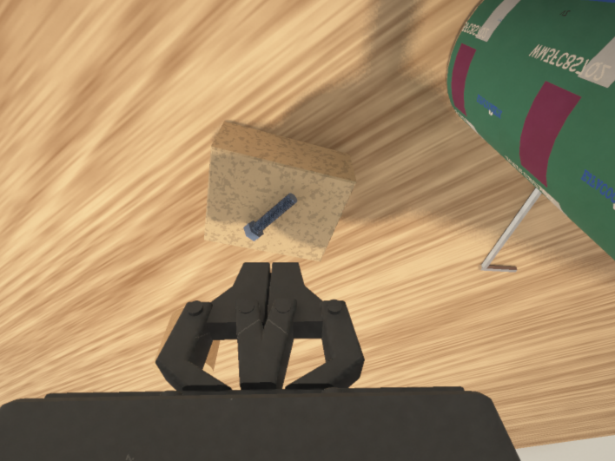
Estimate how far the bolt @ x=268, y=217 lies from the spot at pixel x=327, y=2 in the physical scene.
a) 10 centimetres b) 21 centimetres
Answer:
a
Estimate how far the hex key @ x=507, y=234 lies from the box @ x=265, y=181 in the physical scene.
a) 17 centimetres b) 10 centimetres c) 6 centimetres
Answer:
a
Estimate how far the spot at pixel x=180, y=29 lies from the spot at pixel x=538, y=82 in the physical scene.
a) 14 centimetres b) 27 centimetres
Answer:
a
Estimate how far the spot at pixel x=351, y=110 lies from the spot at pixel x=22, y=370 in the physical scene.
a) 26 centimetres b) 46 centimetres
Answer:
b
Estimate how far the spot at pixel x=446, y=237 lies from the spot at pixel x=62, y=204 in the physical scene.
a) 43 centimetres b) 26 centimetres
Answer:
b
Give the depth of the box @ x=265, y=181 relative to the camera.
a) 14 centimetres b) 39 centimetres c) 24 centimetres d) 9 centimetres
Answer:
a
